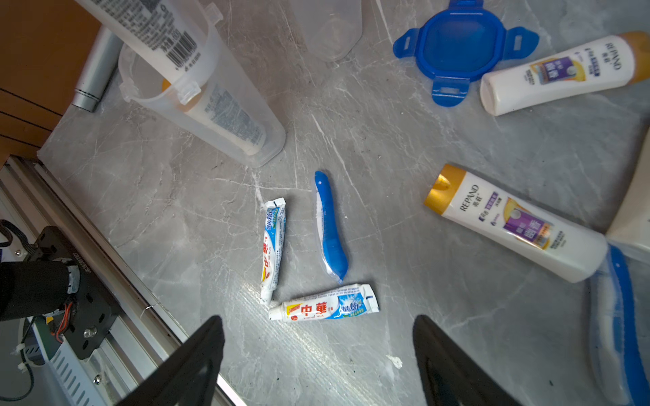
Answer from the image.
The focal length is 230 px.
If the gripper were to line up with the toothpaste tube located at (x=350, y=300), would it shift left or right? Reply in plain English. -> To reach the toothpaste tube located at (x=350, y=300), the hand has to go right.
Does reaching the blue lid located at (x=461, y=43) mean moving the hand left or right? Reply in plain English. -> To center on the blue lid located at (x=461, y=43), the arm must translate right.
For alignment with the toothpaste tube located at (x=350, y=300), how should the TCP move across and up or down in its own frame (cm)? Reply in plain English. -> In the gripper's frame, pointing the fingers straight at the toothpaste tube located at (x=350, y=300) calls for a shift of 3.0 cm to the right and 8.8 cm down.
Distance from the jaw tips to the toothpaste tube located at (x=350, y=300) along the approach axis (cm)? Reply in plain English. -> Ignoring sideways offset, the toothpaste tube located at (x=350, y=300) is ahead of the fingertips along the gripper's axis by 8.8 cm.
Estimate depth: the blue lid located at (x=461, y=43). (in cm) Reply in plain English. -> Seen from the camera, the blue lid located at (x=461, y=43) lies at a depth of 24.3 cm.
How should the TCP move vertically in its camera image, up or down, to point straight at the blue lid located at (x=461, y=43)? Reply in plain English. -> To be aimed dead at the blue lid located at (x=461, y=43), I should move in my camera view up.
